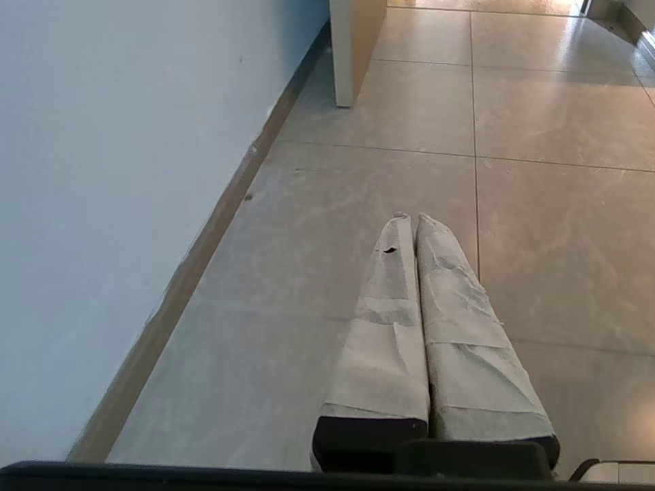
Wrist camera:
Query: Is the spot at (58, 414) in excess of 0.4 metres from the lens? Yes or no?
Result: Yes
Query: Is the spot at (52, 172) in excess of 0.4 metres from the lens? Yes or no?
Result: Yes
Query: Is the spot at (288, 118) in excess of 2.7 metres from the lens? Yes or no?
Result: No
